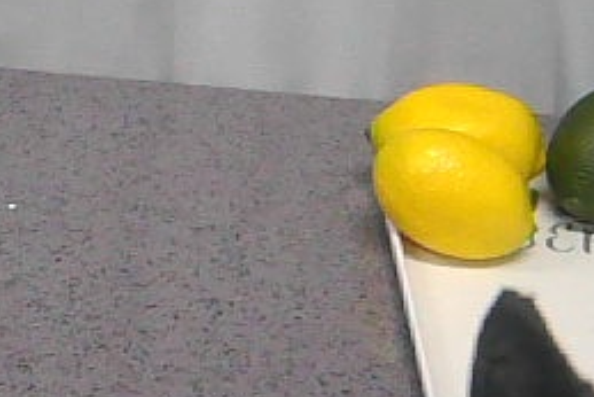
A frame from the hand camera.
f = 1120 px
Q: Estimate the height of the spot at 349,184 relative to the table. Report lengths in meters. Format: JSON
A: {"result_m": 0.000}
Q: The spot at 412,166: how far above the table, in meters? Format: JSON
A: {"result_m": 0.050}
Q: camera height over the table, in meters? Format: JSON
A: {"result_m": 0.294}
